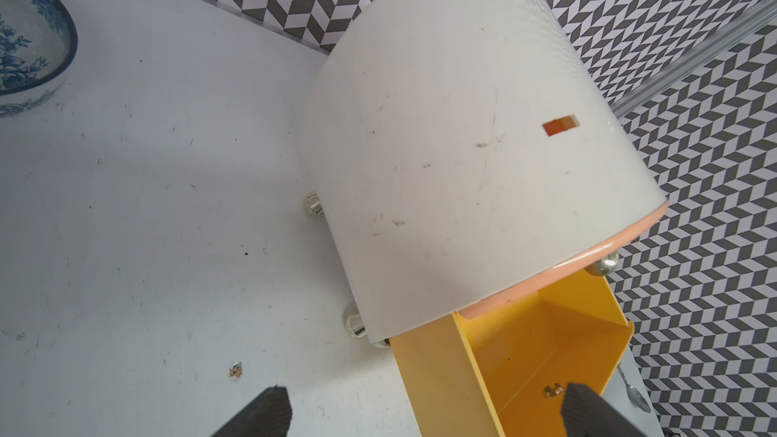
my fingertips and the yellow drawer at 466,365, less than 10cm apart? True or false?
true
